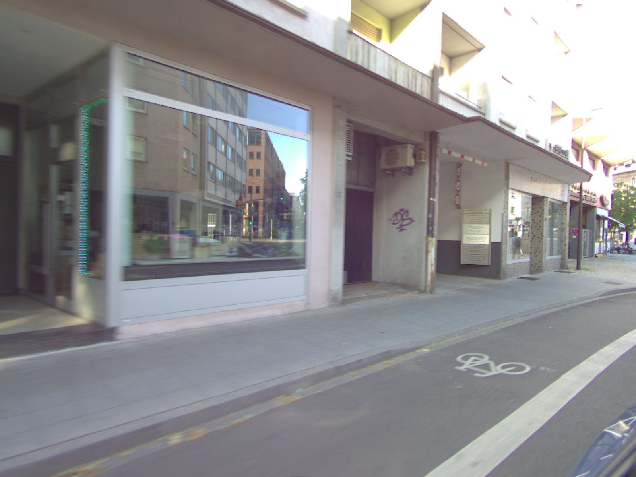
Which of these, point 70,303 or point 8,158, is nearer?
point 70,303

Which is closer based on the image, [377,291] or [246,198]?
[246,198]

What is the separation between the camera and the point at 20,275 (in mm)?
6476

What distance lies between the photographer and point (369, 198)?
10.3m

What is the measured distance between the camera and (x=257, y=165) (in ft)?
28.9

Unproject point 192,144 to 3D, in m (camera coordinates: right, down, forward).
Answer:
(-3.49, -2.50, 10.77)

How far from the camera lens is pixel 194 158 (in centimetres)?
1082

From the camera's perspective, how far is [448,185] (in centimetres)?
1440

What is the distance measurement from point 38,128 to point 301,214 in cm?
449

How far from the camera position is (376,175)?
1041 centimetres

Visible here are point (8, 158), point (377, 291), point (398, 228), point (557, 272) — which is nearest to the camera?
point (8, 158)

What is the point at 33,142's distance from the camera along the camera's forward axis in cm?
642

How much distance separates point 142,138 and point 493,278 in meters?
11.3

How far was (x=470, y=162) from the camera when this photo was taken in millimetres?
13831

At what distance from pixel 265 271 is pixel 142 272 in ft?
6.29

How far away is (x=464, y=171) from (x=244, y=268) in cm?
1047

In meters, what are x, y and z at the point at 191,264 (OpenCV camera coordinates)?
(-1.74, 0.35, 5.34)

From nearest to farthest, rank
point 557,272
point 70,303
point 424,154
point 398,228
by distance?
point 70,303, point 424,154, point 398,228, point 557,272

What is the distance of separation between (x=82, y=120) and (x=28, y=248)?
2.90m

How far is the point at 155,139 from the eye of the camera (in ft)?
32.8

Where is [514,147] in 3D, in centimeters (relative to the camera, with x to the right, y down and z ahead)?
(550, -245, 1128)

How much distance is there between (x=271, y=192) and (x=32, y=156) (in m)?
4.22

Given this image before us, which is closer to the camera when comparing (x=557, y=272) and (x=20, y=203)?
(x=20, y=203)
